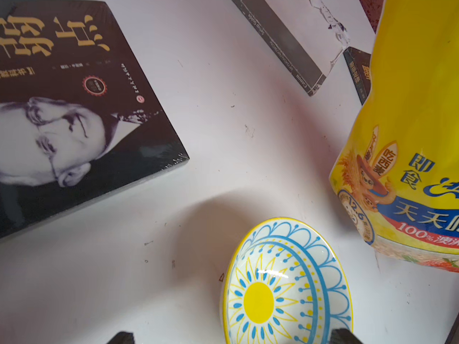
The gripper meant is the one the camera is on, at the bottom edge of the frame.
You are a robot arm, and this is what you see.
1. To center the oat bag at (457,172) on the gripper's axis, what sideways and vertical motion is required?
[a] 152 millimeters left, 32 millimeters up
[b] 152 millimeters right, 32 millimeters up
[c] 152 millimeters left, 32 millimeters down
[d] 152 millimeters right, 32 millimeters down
b
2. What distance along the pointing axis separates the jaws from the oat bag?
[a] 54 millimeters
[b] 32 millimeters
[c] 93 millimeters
c
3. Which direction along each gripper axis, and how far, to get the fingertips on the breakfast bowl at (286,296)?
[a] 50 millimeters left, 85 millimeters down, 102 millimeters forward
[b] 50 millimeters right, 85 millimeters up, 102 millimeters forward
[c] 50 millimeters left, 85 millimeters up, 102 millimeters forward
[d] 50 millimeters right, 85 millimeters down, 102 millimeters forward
d
